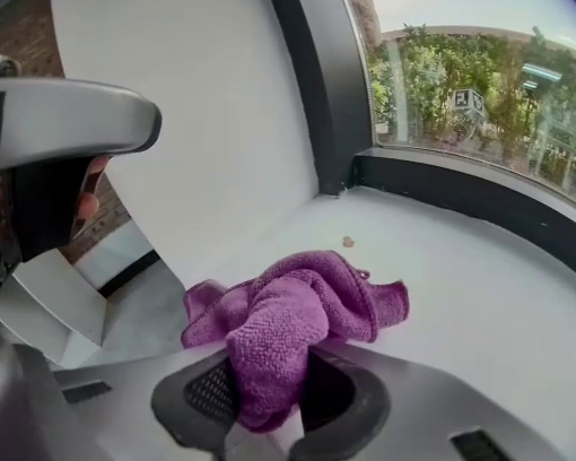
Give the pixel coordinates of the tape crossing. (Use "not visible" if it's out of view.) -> not visible
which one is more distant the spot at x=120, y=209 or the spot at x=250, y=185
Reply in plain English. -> It's the spot at x=120, y=209.
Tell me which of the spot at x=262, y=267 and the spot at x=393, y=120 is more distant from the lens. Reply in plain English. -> It's the spot at x=393, y=120.
